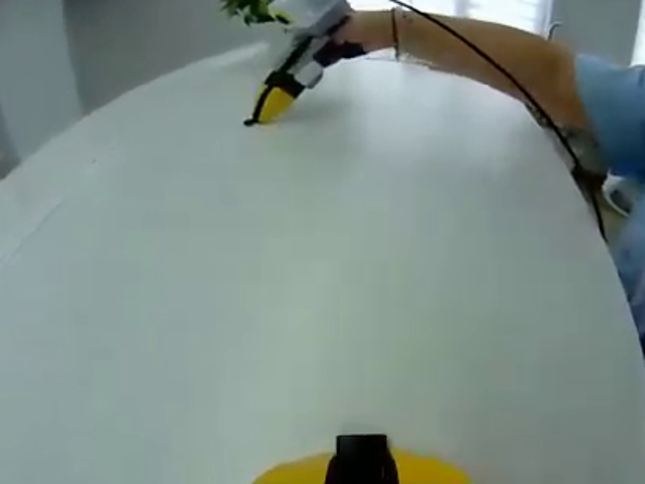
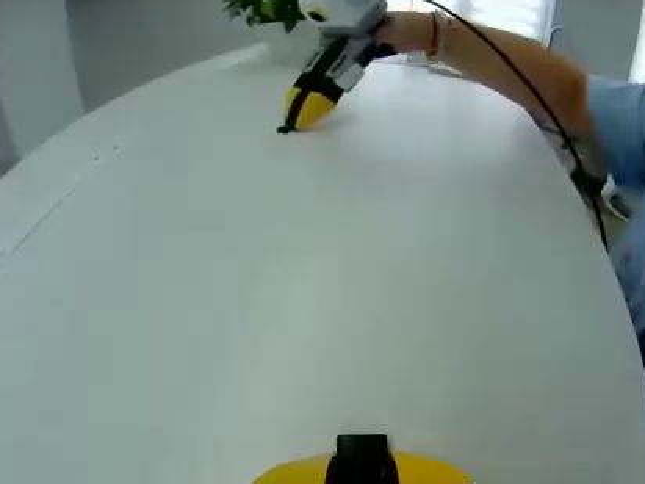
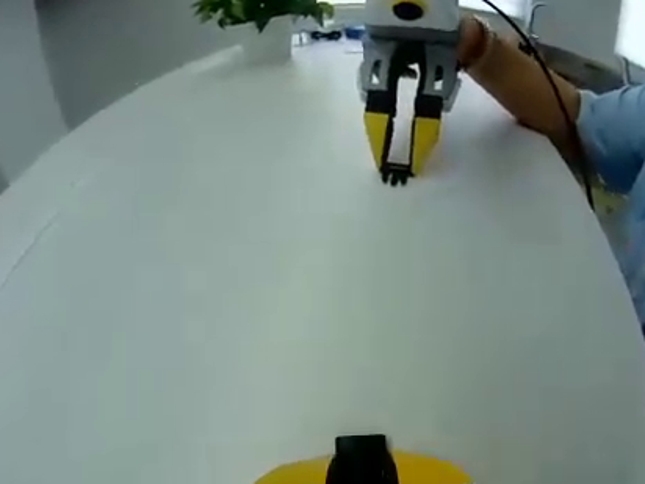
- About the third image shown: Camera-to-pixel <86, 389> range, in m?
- About 0.14 meters.
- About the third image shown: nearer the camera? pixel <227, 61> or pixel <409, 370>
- Pixel <409, 370>.
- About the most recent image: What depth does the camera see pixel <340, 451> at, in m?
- About 0.11 meters.
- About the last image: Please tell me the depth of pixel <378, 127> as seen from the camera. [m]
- About 0.26 meters.
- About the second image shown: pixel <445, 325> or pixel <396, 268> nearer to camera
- Pixel <445, 325>.
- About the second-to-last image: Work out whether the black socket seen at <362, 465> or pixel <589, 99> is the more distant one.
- Pixel <589, 99>.
